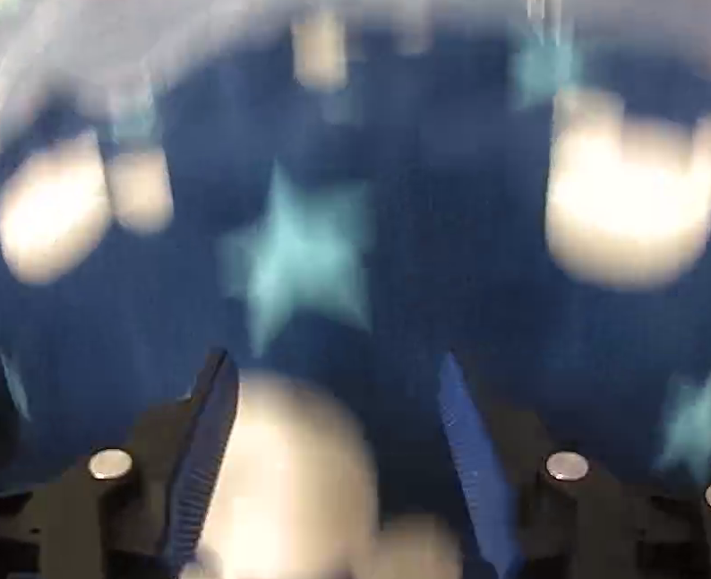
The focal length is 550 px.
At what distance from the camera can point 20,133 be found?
10.92 inches

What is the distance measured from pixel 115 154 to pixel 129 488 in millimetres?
214

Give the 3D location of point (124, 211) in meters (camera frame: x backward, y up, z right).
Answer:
(-0.224, 0.033, -0.101)

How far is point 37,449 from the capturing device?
0.18 metres

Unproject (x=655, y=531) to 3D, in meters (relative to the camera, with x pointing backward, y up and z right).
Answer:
(-0.069, -0.038, 0.045)

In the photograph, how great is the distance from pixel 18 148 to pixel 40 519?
0.27 m

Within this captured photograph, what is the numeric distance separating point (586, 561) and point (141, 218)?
21.1cm

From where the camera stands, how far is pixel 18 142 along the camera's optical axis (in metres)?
0.27

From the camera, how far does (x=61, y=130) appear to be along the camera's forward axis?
0.27 metres

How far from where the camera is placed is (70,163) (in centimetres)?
24.7

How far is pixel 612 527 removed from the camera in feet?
0.22

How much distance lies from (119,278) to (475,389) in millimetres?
157

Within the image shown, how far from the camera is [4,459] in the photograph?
0.577ft

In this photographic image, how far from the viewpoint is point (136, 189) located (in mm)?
231

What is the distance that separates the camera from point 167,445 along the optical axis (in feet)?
0.29

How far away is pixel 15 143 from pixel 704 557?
346 mm

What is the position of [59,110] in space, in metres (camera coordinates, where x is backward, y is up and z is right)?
(-0.294, 0.107, -0.184)
